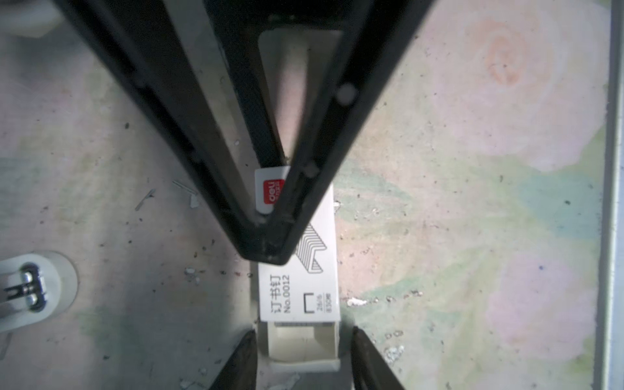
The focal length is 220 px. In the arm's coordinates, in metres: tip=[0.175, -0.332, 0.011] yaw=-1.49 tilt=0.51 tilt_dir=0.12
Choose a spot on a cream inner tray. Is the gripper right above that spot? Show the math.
Cream inner tray: at (301, 348)
Where the gripper would land: (302, 339)
Gap right in the image: about 0.000 m
Gap up in the image: about 0.003 m
Image right, in the arm's axes = (cos(yaw), sin(yaw)) = (cos(-1.49), sin(-1.49)) = (0.081, -0.997)
Image up, in the arm's axes = (-sin(yaw), cos(yaw)) = (0.997, 0.081)
Move = gap right * image right + gap up * image up = 0.000 * (0.081, -0.997) + 0.003 * (0.997, 0.081) = (0.003, 0.000) m
Goal = tip + move = (0.175, -0.332) + (0.003, 0.000) = (0.178, -0.332) m
Length of the move = sqrt(0.003^2 + 0.000^2) = 0.003 m
Lined up (within 0.02 m)? 0.003 < 0.02, so yes
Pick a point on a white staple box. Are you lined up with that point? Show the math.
White staple box: at (301, 287)
Where the gripper would land: (302, 339)
Gap right in the image: about 0.000 m
Gap up in the image: about 0.024 m
Image right, in the arm's axes = (cos(yaw), sin(yaw)) = (cos(-1.49), sin(-1.49)) = (0.081, -0.997)
Image up, in the arm's axes = (-sin(yaw), cos(yaw)) = (0.997, 0.081)
Move = gap right * image right + gap up * image up = 0.000 * (0.081, -0.997) + 0.024 * (0.997, 0.081) = (0.024, 0.002) m
Goal = tip + move = (0.175, -0.332) + (0.024, 0.002) = (0.199, -0.330) m
Length of the move = sqrt(0.024^2 + 0.002^2) = 0.024 m
Lined up (within 0.02 m)? 0.024 >= 0.02, so no
